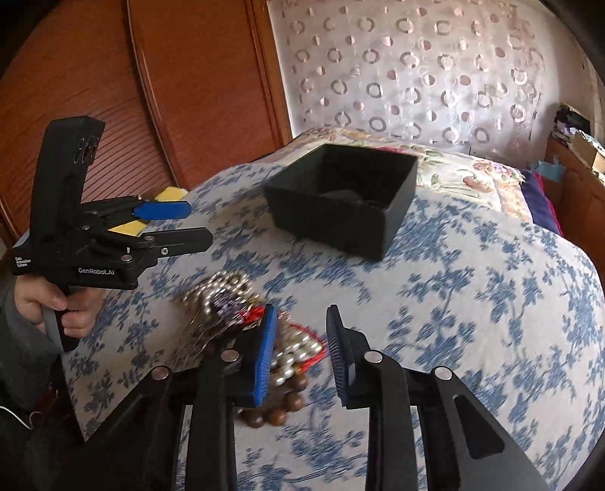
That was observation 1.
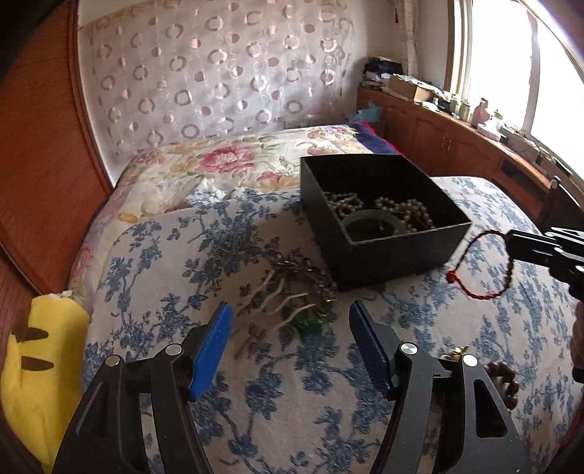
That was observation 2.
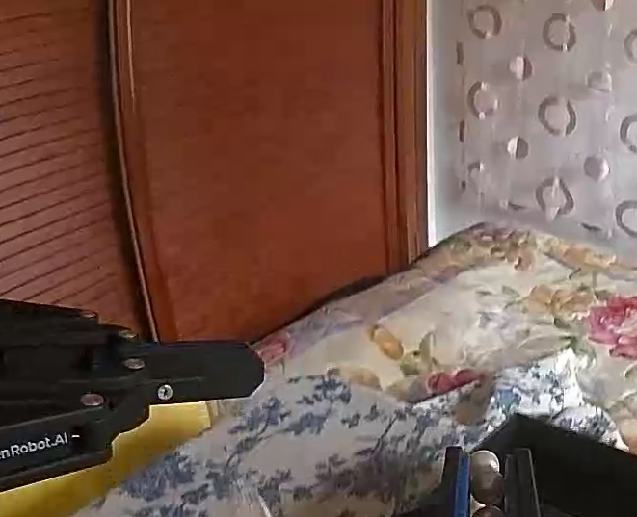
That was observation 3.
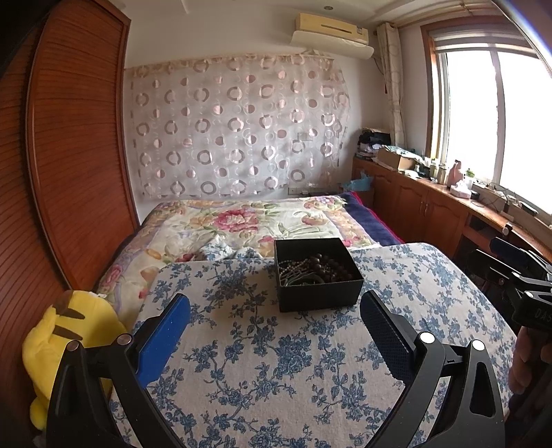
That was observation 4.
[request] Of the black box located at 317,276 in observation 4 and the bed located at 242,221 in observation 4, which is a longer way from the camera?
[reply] The bed
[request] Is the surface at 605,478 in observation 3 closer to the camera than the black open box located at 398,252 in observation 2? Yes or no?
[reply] No
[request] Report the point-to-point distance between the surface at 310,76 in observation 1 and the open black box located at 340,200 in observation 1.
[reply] 2203mm
